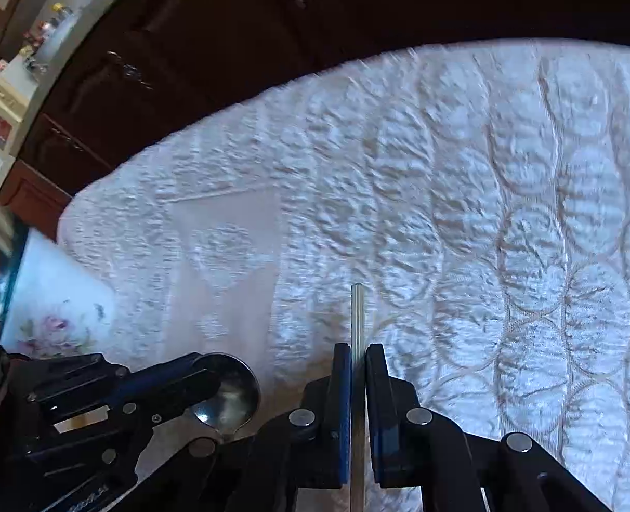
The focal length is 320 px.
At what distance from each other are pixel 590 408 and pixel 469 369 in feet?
0.18

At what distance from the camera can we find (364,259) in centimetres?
14.7

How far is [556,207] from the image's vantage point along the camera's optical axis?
10.0 centimetres

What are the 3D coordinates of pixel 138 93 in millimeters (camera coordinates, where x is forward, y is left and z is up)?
(611, 431, 389)

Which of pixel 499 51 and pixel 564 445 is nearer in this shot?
pixel 564 445

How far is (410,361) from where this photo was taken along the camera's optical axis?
0.12m

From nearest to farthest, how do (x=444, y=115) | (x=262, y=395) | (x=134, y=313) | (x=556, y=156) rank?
1. (x=556, y=156)
2. (x=444, y=115)
3. (x=262, y=395)
4. (x=134, y=313)

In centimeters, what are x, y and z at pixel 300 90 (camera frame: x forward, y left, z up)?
(15.7, 1.0, 8.9)

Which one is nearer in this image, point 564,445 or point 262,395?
point 564,445

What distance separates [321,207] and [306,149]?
31mm

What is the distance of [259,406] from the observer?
14.7 centimetres

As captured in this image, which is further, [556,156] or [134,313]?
[134,313]

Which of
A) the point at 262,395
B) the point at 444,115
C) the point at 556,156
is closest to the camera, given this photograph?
the point at 556,156

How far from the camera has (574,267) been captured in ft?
0.32

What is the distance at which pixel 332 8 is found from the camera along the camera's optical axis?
0.42m

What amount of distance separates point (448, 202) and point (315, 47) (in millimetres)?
525

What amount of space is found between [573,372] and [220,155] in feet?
0.70

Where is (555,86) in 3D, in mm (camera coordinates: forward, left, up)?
(93, -98, 75)

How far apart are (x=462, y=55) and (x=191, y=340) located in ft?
0.71

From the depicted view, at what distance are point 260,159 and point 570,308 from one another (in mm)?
166

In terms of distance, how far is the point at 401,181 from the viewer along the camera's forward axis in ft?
0.44

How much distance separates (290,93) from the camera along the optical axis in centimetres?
16.0

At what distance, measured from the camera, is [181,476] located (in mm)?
57
